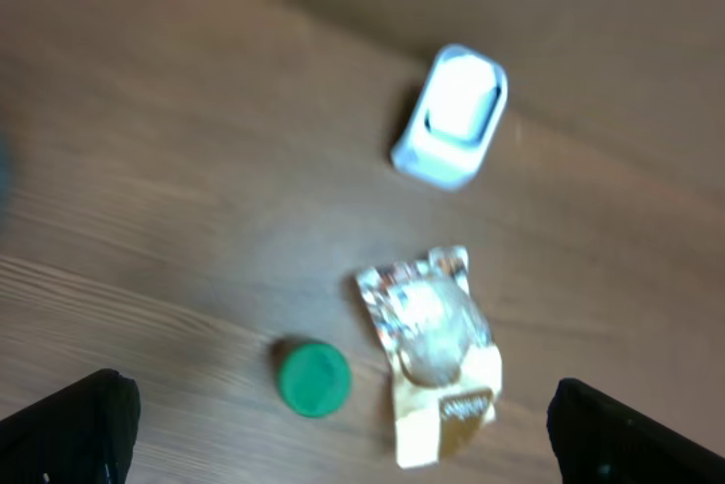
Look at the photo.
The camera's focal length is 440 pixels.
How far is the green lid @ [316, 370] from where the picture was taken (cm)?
39.2 cm

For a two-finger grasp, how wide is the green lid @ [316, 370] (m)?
0.066 m

